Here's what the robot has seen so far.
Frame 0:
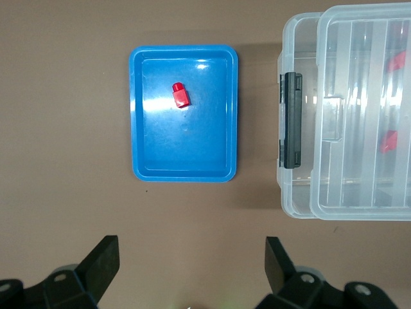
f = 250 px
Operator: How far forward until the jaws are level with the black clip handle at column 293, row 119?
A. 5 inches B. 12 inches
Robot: B
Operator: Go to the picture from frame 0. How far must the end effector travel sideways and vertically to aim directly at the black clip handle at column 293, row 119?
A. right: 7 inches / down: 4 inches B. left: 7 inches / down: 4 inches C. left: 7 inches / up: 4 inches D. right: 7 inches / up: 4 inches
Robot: D
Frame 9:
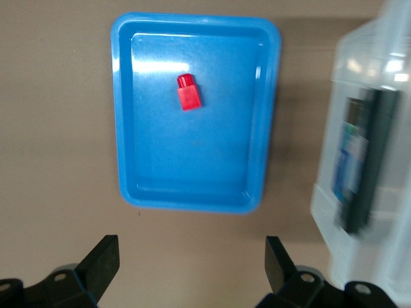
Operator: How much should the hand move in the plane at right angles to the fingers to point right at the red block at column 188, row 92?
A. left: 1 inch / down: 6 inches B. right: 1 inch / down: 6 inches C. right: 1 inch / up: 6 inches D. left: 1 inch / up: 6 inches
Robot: D
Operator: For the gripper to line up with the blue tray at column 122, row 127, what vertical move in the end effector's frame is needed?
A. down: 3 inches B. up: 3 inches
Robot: B
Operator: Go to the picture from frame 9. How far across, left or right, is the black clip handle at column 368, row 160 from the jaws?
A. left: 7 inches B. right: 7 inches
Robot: B
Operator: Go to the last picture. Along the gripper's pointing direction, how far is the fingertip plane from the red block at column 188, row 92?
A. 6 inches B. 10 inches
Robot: B
